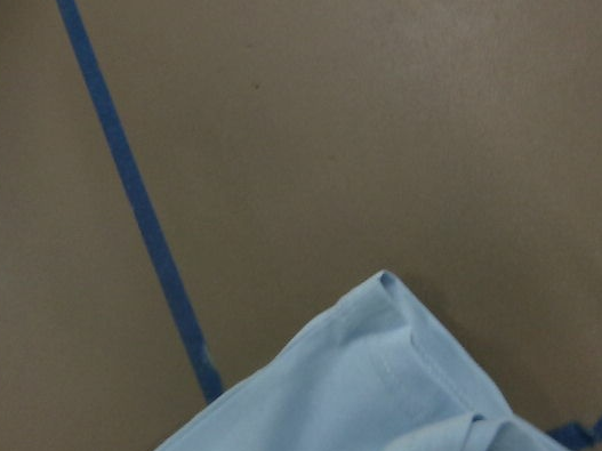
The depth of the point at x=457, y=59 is 0.22 m.
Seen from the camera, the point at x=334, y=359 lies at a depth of 0.21 m.
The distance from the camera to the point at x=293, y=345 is 0.22 m.
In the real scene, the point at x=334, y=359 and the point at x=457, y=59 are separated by 0.14 m, point to point.
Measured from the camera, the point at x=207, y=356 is 0.23 m away.
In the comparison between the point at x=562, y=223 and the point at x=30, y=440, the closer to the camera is the point at x=562, y=223.
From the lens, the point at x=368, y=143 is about 0.23 m away.
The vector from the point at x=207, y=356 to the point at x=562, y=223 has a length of 0.16 m.
